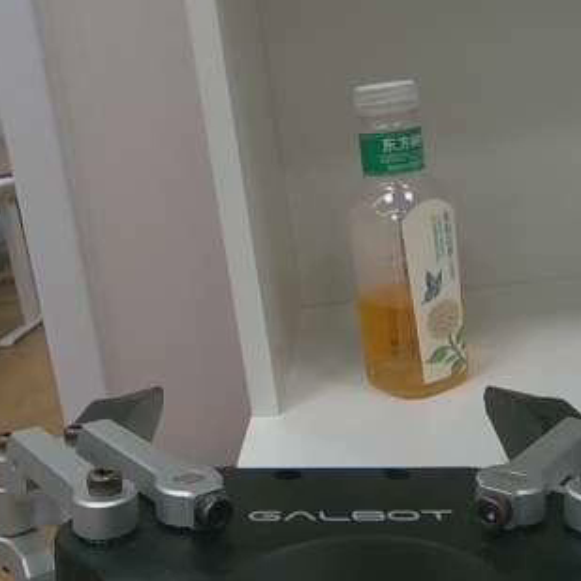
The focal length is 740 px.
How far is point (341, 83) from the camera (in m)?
0.68
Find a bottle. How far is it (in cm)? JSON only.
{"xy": [405, 228], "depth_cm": 45.8}
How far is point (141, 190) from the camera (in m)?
0.72
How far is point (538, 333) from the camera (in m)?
0.57
